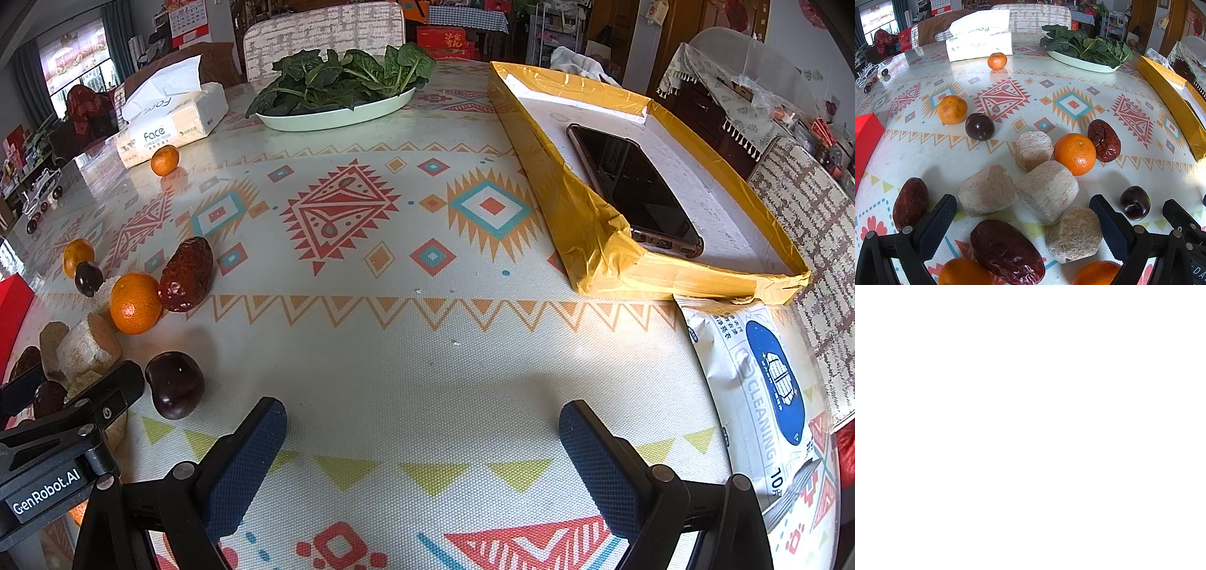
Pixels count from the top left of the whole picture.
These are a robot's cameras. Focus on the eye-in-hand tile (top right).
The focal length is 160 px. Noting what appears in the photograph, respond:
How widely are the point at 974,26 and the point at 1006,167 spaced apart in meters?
0.312

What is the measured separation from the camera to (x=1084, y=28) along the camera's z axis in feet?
7.492

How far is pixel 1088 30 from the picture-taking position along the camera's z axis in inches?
92.32

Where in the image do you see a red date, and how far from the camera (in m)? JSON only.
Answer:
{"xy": [1008, 253], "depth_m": 0.066}

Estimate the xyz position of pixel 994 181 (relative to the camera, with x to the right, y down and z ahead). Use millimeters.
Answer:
(-20, 22, 86)

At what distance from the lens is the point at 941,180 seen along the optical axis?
0.390 ft

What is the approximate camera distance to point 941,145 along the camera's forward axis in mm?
143

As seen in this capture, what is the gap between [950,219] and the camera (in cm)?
8.9

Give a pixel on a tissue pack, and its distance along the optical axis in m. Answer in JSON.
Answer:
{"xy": [979, 42], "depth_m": 0.254}

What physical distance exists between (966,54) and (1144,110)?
346 mm

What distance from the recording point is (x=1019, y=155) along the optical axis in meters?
0.122

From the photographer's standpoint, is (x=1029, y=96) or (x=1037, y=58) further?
(x=1037, y=58)

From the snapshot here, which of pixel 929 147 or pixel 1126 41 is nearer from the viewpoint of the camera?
pixel 929 147

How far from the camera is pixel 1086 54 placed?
0.831 ft

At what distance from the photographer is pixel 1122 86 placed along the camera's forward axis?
0.786 ft

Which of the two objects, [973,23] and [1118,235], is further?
[973,23]

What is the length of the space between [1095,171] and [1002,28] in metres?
0.315

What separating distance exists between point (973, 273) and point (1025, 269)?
2.9 cm

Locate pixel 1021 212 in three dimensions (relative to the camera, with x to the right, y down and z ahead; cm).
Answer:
(-0.6, 5.1, 10.7)
